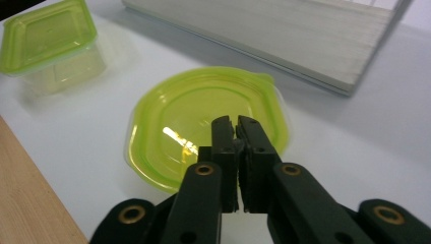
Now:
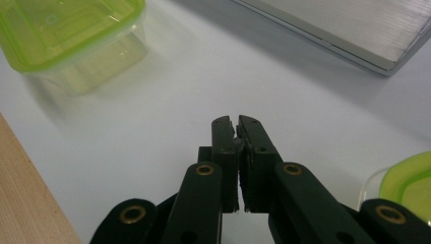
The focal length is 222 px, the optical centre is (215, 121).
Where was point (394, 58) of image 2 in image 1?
[352, 82]
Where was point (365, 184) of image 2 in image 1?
[337, 188]
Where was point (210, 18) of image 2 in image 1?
[199, 59]
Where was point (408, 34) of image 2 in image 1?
[360, 61]
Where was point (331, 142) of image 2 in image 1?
[306, 155]
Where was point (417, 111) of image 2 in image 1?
[375, 123]
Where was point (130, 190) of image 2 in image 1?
hidden
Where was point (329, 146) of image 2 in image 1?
[305, 159]
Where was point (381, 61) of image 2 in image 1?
[341, 84]
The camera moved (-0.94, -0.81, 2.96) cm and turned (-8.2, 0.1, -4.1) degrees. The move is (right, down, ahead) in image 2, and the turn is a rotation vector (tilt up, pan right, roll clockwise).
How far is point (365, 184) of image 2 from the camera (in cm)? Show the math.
Same point in image 1: (337, 188)
Lens distortion: small
Corrected for the turn = (337, 188) rotated by (8.2, -0.1, 4.1) degrees = (329, 163)
Parallax in x = 329 − 365 = -36 px
Pixels from centre = 329 − 215 = 114 px
Depth = (focal length × move right − pixels from centre × move ahead) ÷ parallax = (222 × (-0.94) − 114 × 2.96) ÷ (-36) = (-208.68 − 337.44) ÷ (-36) = -546.12 ÷ (-36) = 15.2 cm
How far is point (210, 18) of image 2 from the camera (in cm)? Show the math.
Same point in image 1: (199, 59)
Lens distortion: small
Corrected for the turn = (199, 59) rotated by (8.2, -0.1, 4.1) degrees = (204, 22)
Parallax in x = 204 − 210 = -6 px, too small to triangulate
Depth ≈ 23.8 cm
